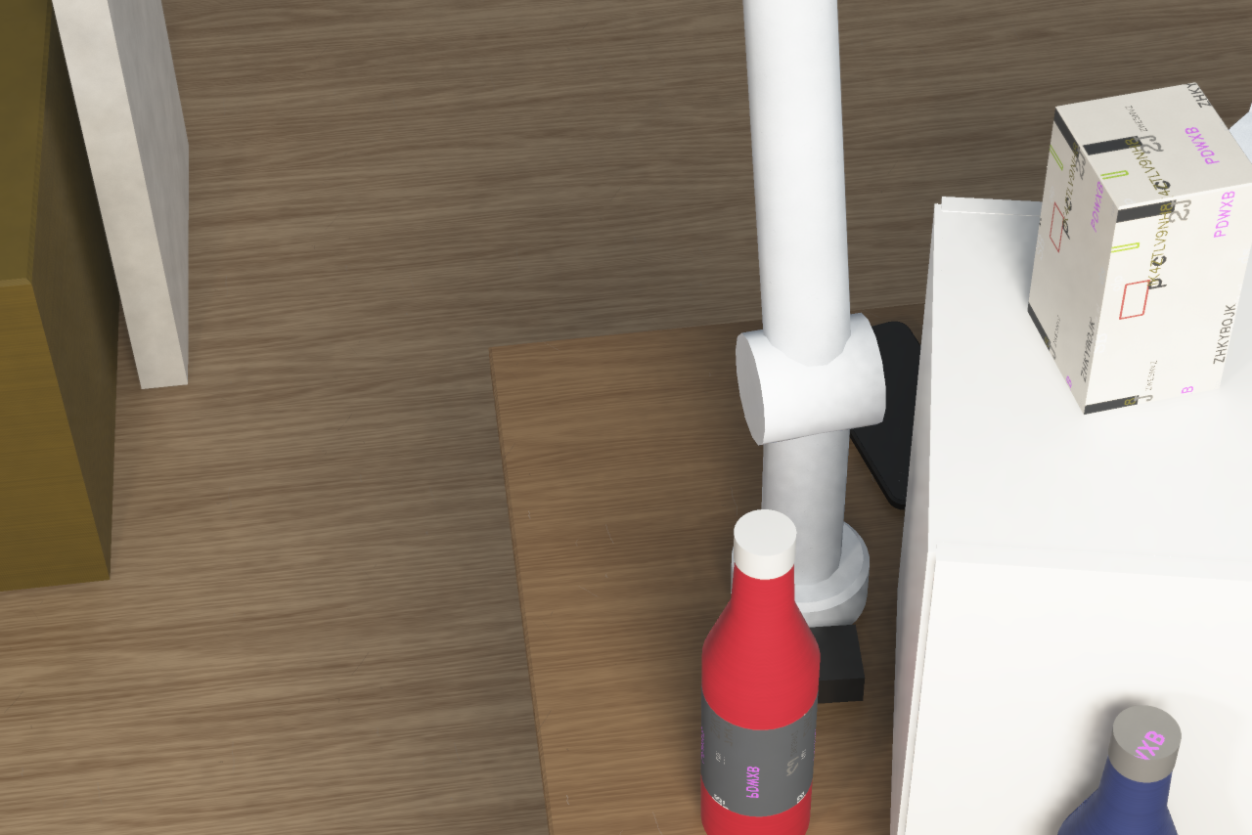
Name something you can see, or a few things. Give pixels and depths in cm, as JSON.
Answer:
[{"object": "bottle", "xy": [759, 691], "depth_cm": 117.8}]

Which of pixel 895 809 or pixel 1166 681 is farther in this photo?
pixel 895 809

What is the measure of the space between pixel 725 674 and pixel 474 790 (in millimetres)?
984

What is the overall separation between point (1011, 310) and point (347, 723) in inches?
46.41

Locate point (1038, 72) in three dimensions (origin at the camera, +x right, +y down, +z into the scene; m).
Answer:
(0.497, -0.416, 2.853)

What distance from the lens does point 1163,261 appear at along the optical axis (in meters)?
1.031

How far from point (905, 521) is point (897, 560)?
0.273ft

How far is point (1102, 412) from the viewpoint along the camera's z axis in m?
1.092

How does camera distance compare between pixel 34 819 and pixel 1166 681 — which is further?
pixel 34 819

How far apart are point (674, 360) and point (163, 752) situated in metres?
0.834

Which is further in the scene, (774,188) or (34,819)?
(34,819)

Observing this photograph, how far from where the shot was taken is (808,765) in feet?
4.074

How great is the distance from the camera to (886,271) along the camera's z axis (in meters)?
2.606

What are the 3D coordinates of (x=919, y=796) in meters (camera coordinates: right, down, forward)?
(0.143, 0.184, 1.152)

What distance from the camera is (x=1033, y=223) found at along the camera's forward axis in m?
1.186

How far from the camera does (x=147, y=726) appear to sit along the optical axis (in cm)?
218.3

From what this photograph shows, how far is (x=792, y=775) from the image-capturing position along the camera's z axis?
1233 mm

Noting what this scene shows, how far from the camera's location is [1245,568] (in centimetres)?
102.3
